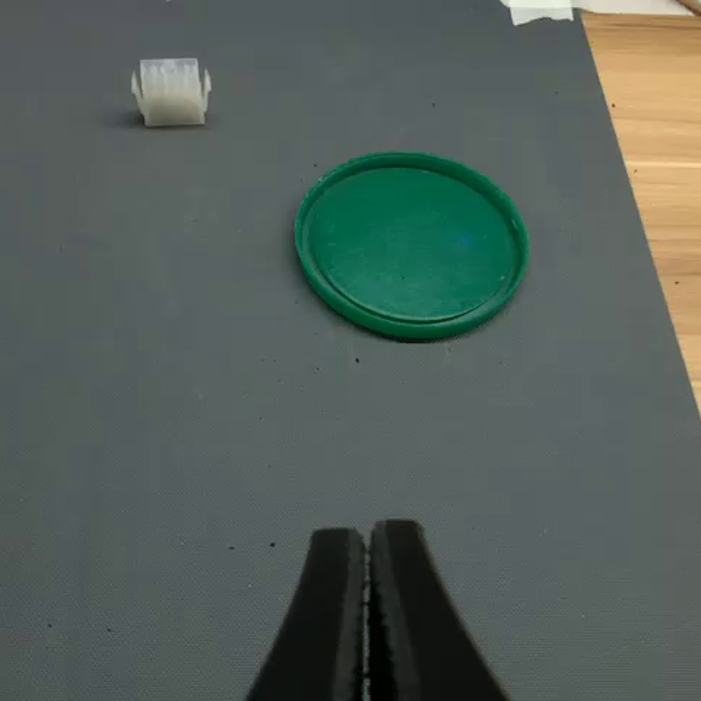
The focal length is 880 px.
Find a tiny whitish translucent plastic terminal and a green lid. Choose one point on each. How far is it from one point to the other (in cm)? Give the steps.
Tiny whitish translucent plastic terminal: at (170, 91), depth ≈ 35.2 cm
Green lid: at (409, 241), depth ≈ 32.7 cm
Gap across the image ≈ 11.1 cm
Depth gap = 35.2 - 32.7 = 2.5 cm
Distance = √(gap across the image² + depth gap²) = √(11.1² + 2.5²) = 11.4 cm
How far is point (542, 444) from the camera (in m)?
0.284
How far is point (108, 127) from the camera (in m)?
0.360
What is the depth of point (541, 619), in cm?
25.1
